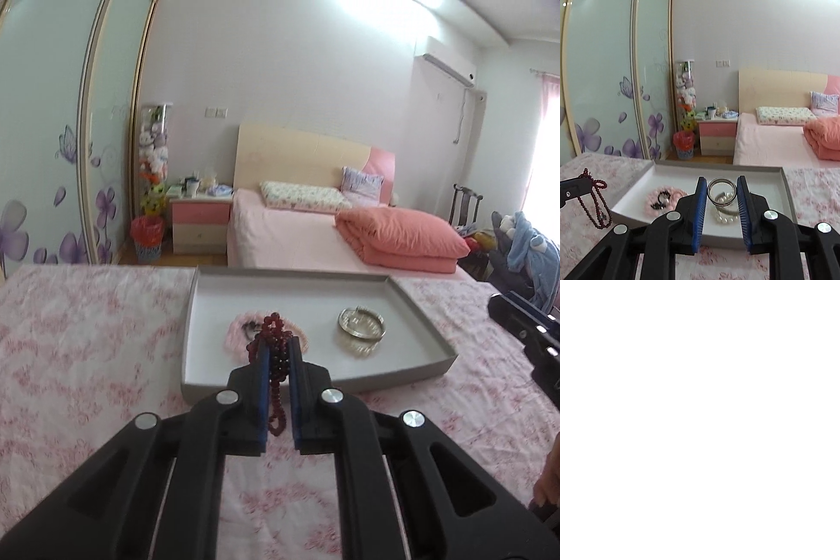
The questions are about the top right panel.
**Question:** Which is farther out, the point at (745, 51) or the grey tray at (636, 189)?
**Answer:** the point at (745, 51)

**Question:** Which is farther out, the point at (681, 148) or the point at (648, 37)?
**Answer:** the point at (681, 148)

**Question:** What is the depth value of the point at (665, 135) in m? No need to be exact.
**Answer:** about 2.2 metres

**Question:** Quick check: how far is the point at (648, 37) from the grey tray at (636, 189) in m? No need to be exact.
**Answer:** about 1.8 metres

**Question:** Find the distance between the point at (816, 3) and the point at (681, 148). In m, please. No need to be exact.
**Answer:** about 2.7 metres

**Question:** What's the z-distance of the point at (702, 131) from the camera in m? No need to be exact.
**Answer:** about 2.1 metres

